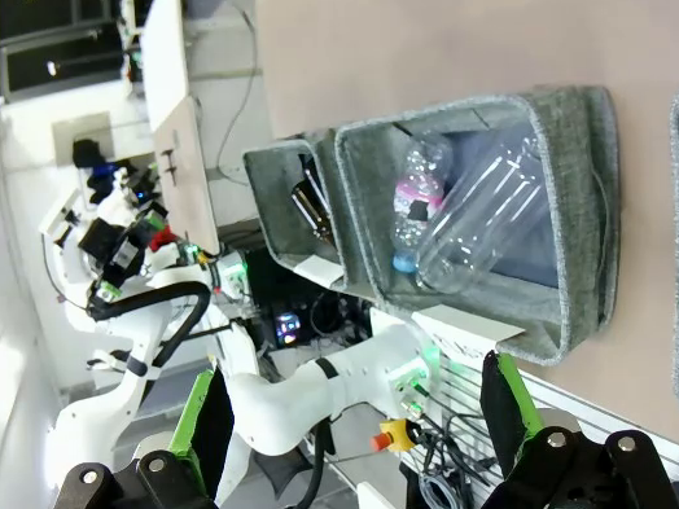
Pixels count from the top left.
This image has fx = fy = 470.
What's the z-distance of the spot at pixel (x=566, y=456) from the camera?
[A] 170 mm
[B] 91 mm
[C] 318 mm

B

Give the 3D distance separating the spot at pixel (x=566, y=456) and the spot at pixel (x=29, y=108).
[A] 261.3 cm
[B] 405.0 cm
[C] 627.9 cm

C

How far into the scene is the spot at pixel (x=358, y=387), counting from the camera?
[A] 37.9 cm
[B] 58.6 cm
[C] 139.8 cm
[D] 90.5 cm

D

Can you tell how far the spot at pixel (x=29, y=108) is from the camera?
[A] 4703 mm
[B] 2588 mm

A

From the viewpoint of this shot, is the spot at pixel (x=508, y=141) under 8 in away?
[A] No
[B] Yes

A

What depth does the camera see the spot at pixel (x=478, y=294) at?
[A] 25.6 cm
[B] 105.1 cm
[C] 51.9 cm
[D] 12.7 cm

C

